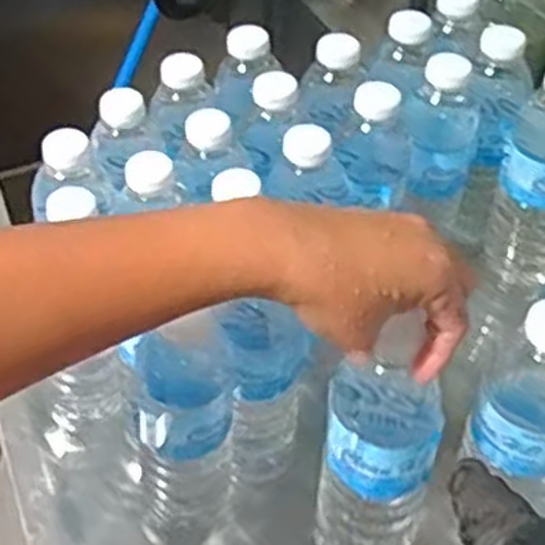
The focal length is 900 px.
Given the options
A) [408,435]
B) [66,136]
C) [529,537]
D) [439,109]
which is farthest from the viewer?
[439,109]

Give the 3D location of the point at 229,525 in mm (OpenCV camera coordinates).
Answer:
(-32, 173, 645)

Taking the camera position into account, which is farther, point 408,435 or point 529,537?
point 408,435

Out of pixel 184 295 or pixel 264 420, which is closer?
pixel 184 295

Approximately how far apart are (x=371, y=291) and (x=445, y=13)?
0.39 metres

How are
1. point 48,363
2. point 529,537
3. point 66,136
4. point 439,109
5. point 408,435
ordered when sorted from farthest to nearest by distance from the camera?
point 439,109 → point 66,136 → point 408,435 → point 529,537 → point 48,363

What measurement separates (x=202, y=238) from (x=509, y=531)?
0.650ft

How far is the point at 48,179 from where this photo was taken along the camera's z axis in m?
0.60

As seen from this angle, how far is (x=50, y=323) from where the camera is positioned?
14.13 inches

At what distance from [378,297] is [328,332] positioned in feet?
0.09

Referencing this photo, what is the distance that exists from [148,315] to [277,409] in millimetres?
286

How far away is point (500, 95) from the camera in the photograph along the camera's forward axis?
0.69 m

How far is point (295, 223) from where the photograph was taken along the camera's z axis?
40.8 centimetres

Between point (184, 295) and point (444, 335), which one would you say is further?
point (444, 335)

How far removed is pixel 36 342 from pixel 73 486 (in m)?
0.33

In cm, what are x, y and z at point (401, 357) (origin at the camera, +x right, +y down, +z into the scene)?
(6.6, 4.3, 48.8)

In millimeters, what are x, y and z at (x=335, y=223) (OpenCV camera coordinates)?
(28, -23, 420)

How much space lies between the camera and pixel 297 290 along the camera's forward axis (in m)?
0.41

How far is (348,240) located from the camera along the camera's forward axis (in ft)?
1.37

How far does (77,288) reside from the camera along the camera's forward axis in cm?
36.1

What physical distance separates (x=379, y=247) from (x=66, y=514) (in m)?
0.34

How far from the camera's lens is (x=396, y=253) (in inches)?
16.79

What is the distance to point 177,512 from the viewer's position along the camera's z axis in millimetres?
634
